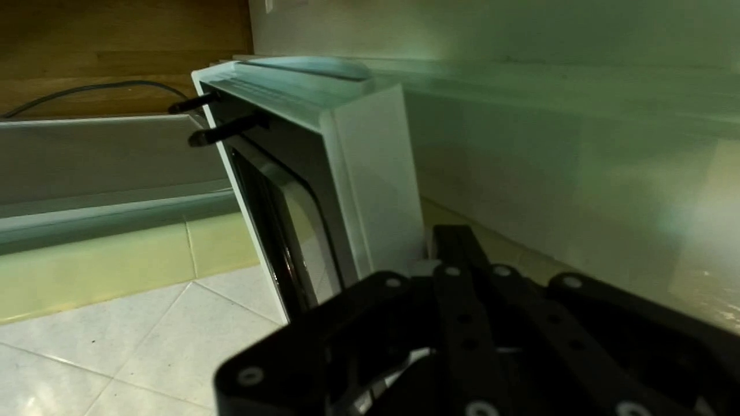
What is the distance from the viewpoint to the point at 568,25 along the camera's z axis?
0.276 m

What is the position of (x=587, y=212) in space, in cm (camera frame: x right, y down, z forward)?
(12.1, 0.2, 23.8)

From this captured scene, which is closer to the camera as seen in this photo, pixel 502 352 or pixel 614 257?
pixel 502 352

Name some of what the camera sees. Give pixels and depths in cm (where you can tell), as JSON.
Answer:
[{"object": "wall", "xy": [578, 191], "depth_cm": 24.1}, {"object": "door", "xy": [378, 185]}]

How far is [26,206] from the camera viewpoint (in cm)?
41.8

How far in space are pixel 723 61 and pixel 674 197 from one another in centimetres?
7.2

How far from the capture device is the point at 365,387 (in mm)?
113

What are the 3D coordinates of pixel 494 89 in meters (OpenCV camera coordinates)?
(0.087, -0.086, 0.304)

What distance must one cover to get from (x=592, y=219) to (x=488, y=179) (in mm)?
84

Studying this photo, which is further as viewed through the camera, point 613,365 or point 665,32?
point 665,32

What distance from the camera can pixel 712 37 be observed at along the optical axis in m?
0.205

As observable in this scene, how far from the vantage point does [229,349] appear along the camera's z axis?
0.434 meters

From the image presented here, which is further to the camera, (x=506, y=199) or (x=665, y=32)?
(x=506, y=199)

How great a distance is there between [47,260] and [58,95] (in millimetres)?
946

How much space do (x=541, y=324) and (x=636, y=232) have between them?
15.3cm

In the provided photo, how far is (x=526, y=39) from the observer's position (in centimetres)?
30.9

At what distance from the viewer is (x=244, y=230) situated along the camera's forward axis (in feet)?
1.303

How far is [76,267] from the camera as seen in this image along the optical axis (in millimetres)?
337
